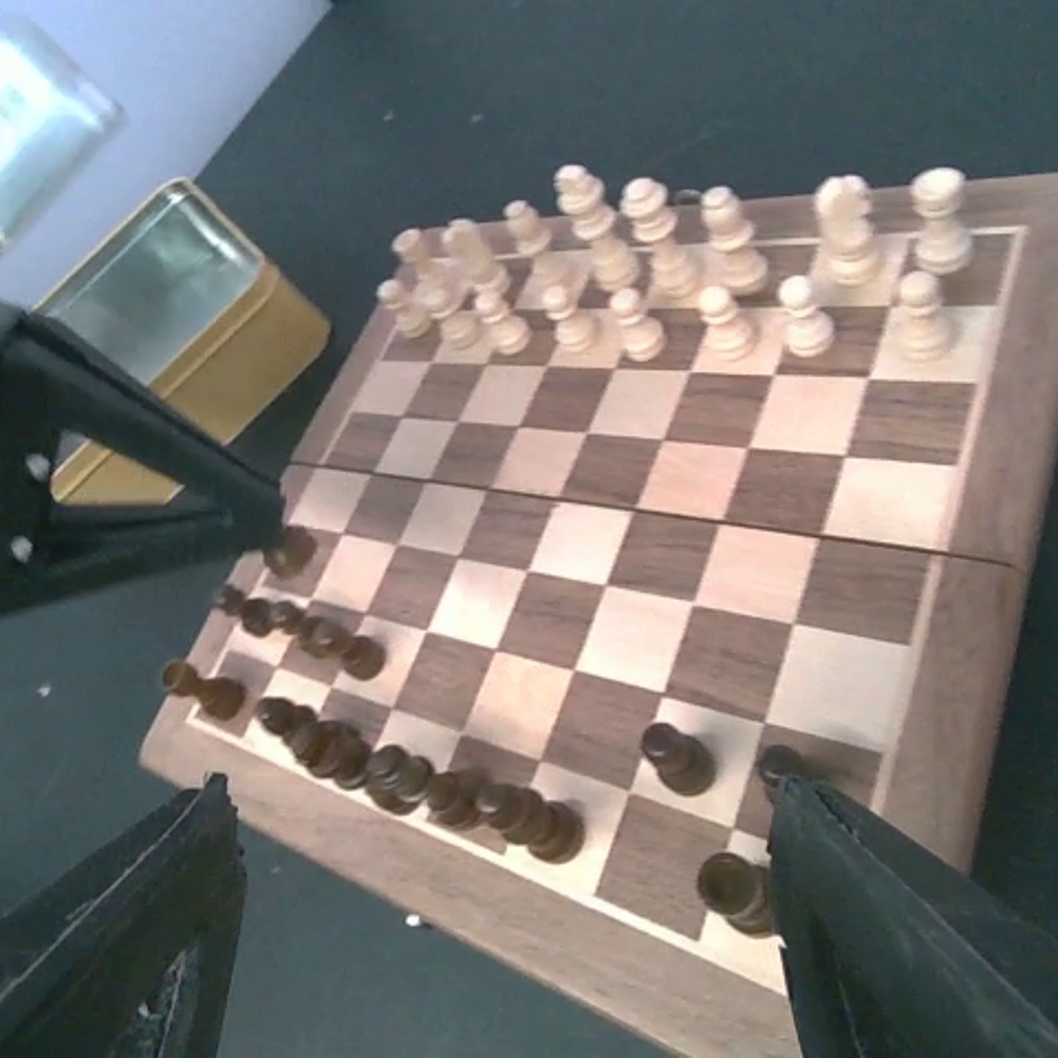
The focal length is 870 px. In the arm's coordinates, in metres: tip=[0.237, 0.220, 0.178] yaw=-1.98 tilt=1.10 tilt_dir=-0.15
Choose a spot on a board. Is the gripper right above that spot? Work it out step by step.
Board: pixel (765, 549)
Going straight down, the gripper lands at: (779, 980)
Gap right in the image ≈ 0.016 m
Gap up in the image ≈ 0.116 m
Image right, in the arm's axes = (cos(yaw), sin(yaw)) = (cos(-1.98), sin(-1.98)) = (-0.398, -0.917)
Image up, in the arm's axes = (-sin(yaw), cos(yaw)) = (0.917, -0.398)
Move = gap right · image right + gap up · image up = 0.016 · (-0.398, -0.917) + 0.116 · (0.917, -0.398) = (0.100, -0.061) m
Target = tip + move = (0.237, 0.220) + (0.100, -0.061) = (0.337, 0.159) m
Length of the move = √(0.100² + (-0.061)²) = 0.117 m
Lined up (within 0.02 m)? 0.117 ≥ 0.02, so no
